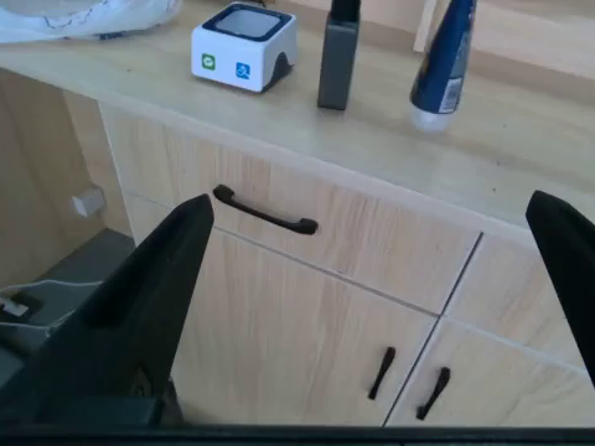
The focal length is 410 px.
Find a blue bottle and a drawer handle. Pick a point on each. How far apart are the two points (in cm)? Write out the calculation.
Blue bottle: pixel (436, 91), depth ≈ 43.1 cm
Drawer handle: pixel (304, 227), depth ≈ 43.7 cm
Gap across the image ≈ 20.2 cm
Depth gap = 43.7 - 43.1 = 0.6 cm
Straight-line distance = √(gap across the image² + depth gap²) = √(20.2² + 0.6²) = 20.2 cm
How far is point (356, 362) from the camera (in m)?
0.58
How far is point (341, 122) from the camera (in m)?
0.46
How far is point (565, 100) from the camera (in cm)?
59.8
